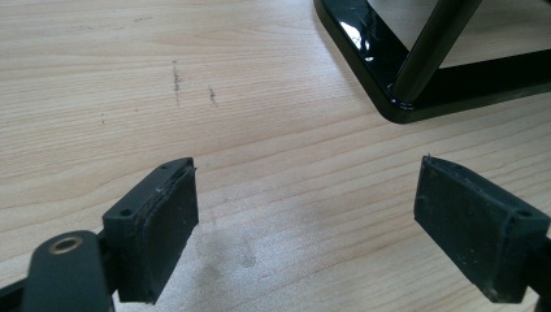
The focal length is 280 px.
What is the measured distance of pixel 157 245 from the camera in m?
0.07

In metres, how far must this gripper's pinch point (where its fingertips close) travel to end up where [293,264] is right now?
0.04

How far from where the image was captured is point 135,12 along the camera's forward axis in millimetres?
219

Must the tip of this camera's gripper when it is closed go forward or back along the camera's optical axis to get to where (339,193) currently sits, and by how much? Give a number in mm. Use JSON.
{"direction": "forward", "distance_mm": 31}

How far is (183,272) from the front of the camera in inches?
4.74

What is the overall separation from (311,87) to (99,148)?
130mm

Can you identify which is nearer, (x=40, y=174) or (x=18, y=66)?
(x=40, y=174)

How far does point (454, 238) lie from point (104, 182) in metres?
0.15

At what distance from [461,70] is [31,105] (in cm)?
26.6

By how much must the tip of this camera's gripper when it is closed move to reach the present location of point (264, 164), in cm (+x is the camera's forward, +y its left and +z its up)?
(3.8, 1.6, 0.3)

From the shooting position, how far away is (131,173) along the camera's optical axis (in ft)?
0.47

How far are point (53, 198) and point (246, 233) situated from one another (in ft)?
0.31

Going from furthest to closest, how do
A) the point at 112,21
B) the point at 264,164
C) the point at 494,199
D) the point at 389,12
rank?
the point at 389,12
the point at 112,21
the point at 264,164
the point at 494,199

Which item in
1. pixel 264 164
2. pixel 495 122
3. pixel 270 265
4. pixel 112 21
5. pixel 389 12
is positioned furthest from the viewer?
pixel 389 12

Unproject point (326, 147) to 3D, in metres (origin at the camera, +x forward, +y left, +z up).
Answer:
(0.160, -0.029, 0.005)

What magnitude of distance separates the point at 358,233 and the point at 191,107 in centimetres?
11.7

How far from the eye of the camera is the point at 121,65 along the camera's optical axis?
18.7 centimetres

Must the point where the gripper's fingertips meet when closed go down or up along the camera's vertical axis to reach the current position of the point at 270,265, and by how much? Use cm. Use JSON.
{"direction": "down", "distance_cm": 4.1}

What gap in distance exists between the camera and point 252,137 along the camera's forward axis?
16.1 cm

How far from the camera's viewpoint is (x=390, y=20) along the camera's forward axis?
9.03 inches

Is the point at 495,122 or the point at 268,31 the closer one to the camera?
the point at 495,122

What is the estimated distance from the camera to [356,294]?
0.391 ft

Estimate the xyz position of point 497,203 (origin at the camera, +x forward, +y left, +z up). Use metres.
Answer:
(0.066, -0.052, -0.011)

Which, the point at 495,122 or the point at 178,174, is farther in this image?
the point at 495,122

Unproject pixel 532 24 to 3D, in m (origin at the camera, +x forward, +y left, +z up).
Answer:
(0.240, -0.219, 0.113)

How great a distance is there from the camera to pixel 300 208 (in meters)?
0.14

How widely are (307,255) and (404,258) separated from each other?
45 millimetres
